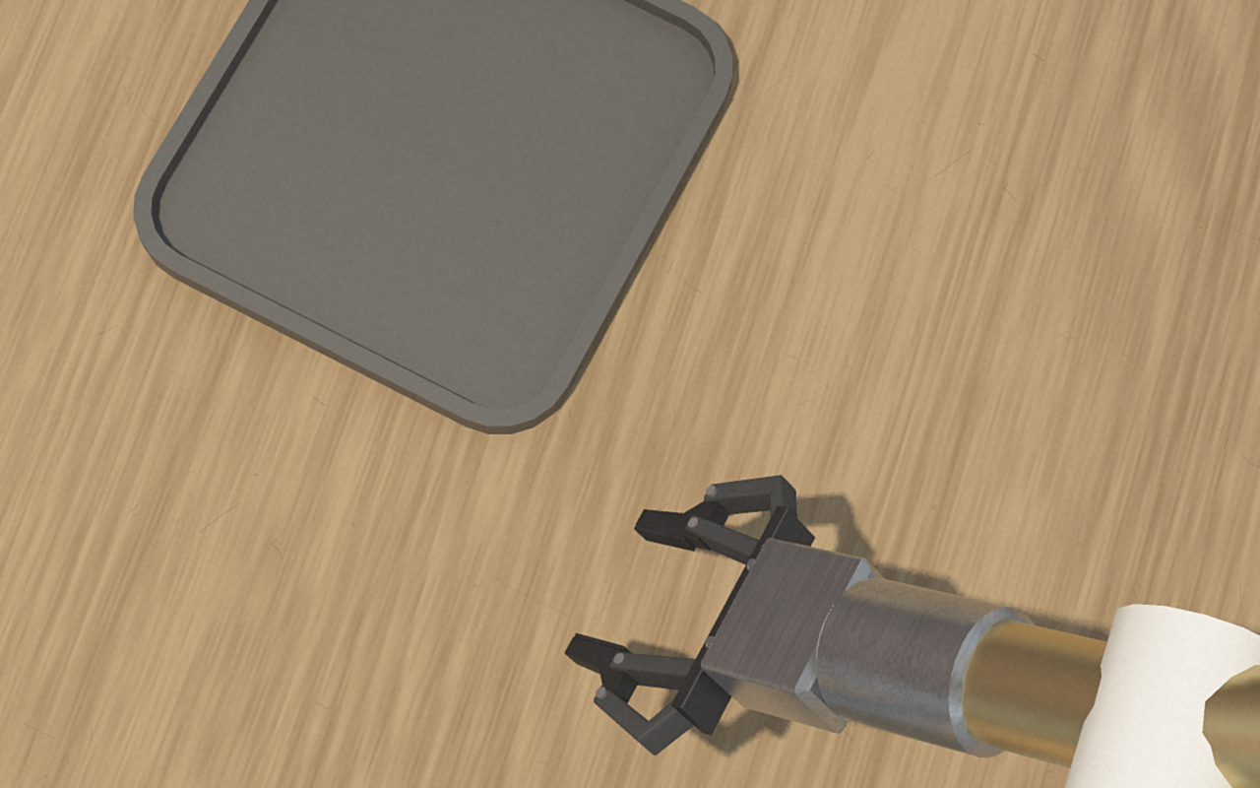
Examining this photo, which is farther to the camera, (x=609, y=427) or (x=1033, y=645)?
(x=609, y=427)

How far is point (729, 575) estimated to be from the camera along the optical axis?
110.2 cm

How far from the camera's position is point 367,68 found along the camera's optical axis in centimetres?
115.9

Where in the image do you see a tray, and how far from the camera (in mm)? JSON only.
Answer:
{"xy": [436, 182], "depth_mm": 1145}

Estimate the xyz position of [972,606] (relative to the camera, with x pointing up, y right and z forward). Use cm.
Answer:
(-7.3, 11.8, 87.9)

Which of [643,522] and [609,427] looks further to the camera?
[609,427]

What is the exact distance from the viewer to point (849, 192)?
3.775 feet

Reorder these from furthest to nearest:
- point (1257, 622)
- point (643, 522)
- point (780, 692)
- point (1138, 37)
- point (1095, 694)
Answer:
point (1138, 37), point (1257, 622), point (643, 522), point (780, 692), point (1095, 694)

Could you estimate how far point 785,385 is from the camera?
1.12 metres

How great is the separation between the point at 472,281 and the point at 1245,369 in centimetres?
34.5

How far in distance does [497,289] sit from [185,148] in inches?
6.08

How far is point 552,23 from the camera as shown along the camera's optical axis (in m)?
1.17

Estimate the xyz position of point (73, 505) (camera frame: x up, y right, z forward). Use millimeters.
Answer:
(-48, -240, 1104)

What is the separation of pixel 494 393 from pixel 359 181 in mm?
116

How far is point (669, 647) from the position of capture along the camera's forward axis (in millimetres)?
1093

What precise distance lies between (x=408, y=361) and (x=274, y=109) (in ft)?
0.44

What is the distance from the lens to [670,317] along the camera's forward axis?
1.13 m

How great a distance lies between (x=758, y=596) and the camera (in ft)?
3.10
